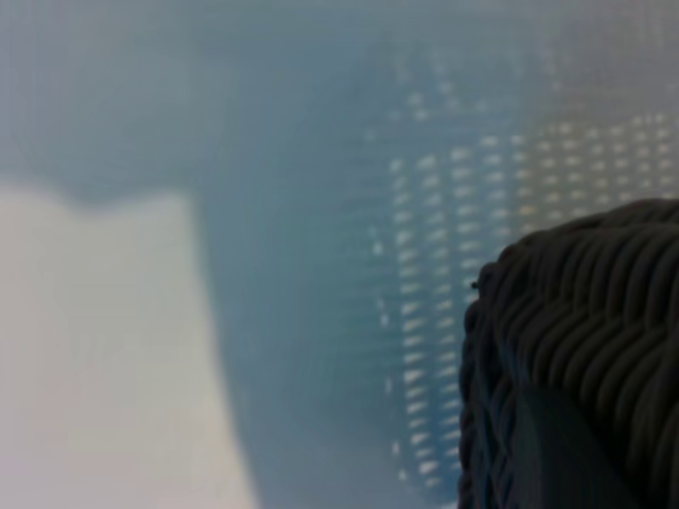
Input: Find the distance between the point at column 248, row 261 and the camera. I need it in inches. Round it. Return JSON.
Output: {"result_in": 6}
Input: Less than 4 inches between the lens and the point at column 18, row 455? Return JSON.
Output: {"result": false}
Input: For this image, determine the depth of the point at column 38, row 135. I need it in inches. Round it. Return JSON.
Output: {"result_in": 5}
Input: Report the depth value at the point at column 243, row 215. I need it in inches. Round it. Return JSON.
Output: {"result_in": 6}
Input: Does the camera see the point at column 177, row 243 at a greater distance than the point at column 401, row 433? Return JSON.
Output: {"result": false}
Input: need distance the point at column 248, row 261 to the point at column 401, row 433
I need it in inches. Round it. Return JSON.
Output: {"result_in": 3}
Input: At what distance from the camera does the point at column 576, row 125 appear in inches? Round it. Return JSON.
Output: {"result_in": 7}
